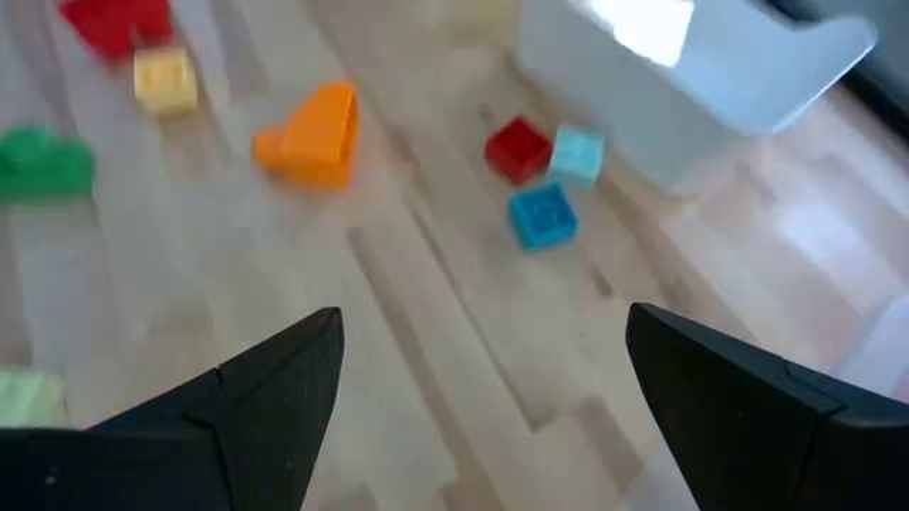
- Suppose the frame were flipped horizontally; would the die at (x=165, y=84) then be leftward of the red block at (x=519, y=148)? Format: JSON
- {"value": "no"}
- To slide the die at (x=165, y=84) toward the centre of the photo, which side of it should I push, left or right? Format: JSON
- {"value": "left"}
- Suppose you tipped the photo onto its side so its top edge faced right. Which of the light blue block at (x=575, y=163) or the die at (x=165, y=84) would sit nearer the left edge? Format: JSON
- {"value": "the light blue block"}
